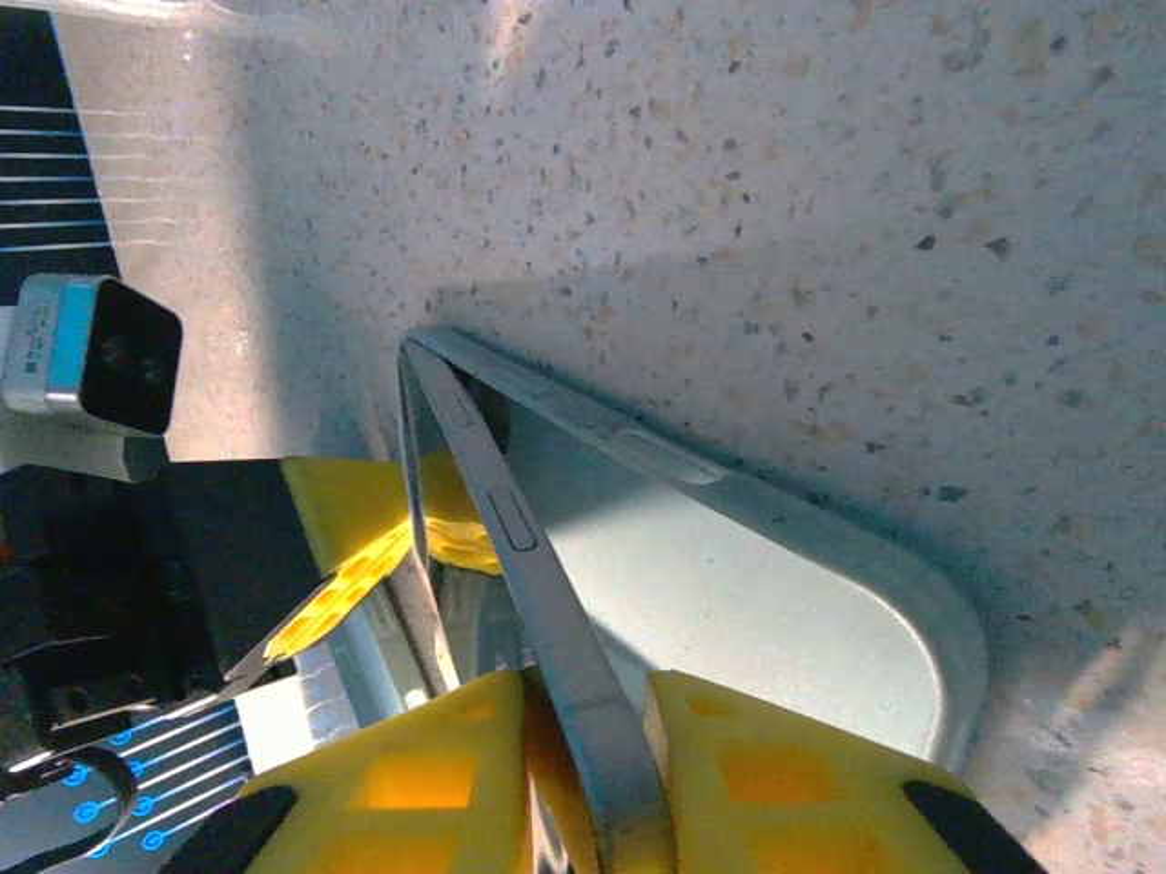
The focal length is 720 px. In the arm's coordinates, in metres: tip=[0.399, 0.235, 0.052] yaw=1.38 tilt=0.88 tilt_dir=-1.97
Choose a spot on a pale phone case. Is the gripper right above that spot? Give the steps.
Pale phone case: pixel (784, 601)
Where the gripper would land: (779, 606)
Offset right in the image ≈ 0.001 m
Offset up in the image ≈ 0.001 m
Image right, in the arm's axes = (cos(yaw), sin(yaw)) = (cos(1.38), sin(1.38)) = (0.190, 0.982)
Image up, in the arm's axes = (-sin(yaw), cos(yaw)) = (-0.982, 0.190)
Move = offset right * image right + offset up * image up = 0.001 * (0.190, 0.982) + 0.001 * (-0.982, 0.190) = (-0.001, 0.001) m
Goal = tip + move = (0.399, 0.235) + (-0.001, 0.001) = (0.398, 0.236) m
Length of the move = sqrt((-0.001)^2 + 0.001^2) = 0.001 m
Lined up (within 0.02 m)? 0.001 < 0.02, so yes
